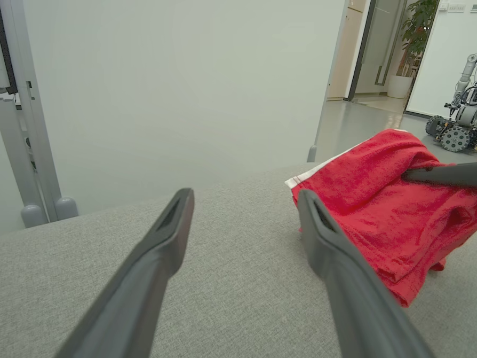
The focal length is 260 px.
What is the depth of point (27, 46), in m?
0.466
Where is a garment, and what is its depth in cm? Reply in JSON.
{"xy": [392, 213], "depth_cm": 24.9}
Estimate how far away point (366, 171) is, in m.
0.273
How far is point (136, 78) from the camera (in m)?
0.603
